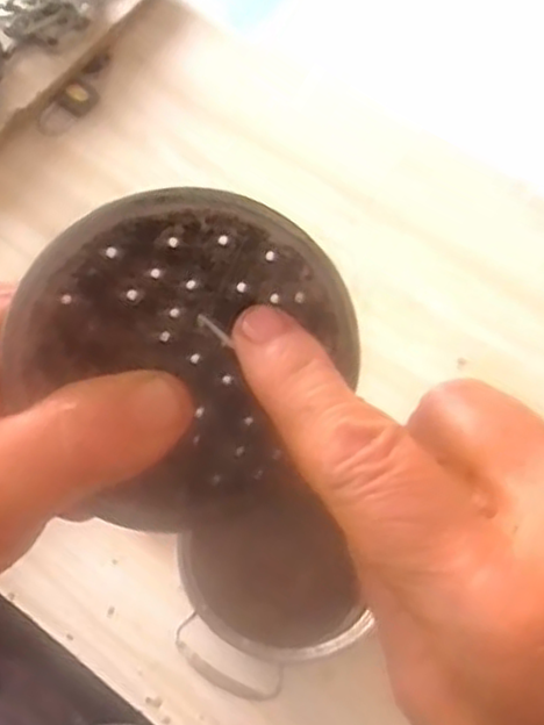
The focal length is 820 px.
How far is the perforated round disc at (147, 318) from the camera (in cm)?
18.6
